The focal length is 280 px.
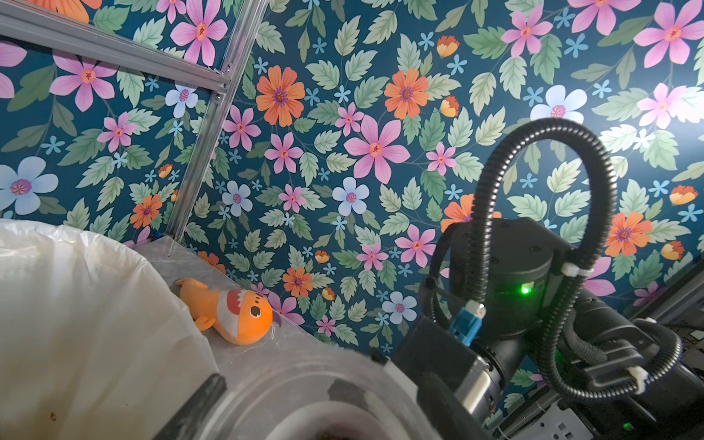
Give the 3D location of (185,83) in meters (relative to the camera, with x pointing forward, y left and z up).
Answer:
(0.532, 0.332, 0.254)

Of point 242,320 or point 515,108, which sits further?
point 515,108

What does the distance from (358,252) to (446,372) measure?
56.5cm

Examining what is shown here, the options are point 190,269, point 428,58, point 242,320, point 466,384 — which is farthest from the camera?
point 190,269

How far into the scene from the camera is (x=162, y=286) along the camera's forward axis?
0.721 ft

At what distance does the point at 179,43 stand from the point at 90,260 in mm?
426

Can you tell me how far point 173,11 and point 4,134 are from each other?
0.287 meters

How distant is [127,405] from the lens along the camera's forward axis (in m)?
0.210

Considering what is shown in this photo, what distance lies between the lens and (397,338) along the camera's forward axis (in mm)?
734

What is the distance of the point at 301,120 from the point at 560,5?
1.692ft

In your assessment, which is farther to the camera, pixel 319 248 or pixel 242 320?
pixel 319 248

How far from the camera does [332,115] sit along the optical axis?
0.631 metres

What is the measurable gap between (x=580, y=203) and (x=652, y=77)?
0.223 meters

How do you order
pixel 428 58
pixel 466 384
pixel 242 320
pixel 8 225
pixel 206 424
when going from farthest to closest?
pixel 428 58 → pixel 242 320 → pixel 8 225 → pixel 466 384 → pixel 206 424

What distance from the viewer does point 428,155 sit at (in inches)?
24.62

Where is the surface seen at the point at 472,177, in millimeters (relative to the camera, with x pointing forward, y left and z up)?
(626, -256, 84)

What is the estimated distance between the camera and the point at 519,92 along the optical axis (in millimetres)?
579

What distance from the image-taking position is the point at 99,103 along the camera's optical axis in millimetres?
399

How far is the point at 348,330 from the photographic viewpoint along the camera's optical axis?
751 millimetres

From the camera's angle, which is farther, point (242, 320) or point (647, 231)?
point (647, 231)

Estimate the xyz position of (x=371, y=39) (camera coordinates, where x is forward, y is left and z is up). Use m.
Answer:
(0.587, -0.037, 0.346)

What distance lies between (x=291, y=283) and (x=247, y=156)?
0.331m

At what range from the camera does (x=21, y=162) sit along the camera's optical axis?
1.116 ft
